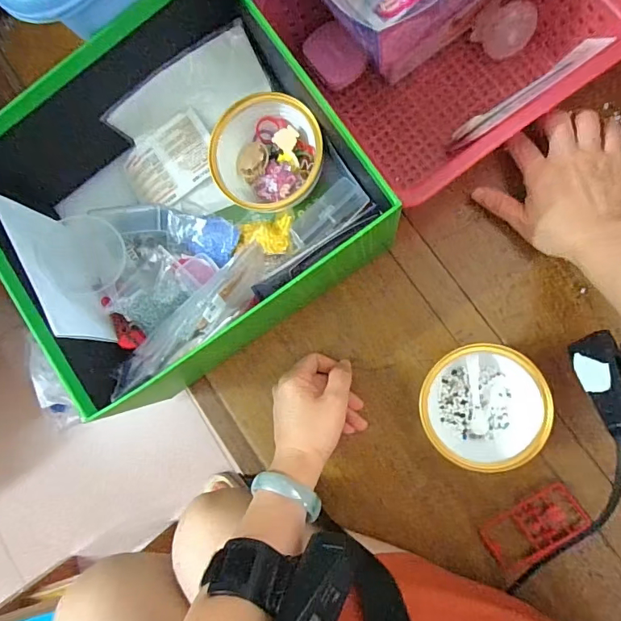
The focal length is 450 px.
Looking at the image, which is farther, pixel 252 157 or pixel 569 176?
pixel 252 157

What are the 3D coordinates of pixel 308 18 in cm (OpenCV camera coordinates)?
(-0.2, -27.8, 42.9)

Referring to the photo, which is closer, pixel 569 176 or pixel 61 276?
pixel 569 176

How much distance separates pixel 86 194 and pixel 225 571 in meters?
0.38

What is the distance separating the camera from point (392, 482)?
1.388ft

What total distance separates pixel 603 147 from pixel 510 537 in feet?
1.12

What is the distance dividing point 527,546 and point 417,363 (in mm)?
183

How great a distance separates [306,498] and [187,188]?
30.7 centimetres

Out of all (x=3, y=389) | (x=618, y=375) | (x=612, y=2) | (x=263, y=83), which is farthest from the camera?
(x=3, y=389)

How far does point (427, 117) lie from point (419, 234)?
0.12 metres

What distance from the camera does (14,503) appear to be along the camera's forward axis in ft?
2.98

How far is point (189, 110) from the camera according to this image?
0.45m

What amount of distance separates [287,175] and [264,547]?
0.30 metres

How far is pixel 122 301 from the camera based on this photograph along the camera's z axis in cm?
41.1

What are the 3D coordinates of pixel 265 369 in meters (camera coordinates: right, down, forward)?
(-0.045, 0.059, 0.450)

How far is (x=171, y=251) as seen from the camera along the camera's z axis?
0.41 meters

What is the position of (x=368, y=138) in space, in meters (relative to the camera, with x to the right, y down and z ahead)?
(0.057, -0.171, 0.448)

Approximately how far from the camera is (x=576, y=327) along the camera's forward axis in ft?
1.33

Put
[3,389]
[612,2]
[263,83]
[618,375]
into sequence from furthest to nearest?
[3,389]
[263,83]
[612,2]
[618,375]

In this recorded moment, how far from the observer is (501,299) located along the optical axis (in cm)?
41.7

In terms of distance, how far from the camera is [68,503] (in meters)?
0.93

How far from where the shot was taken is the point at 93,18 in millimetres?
343

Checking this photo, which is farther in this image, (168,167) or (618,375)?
(168,167)
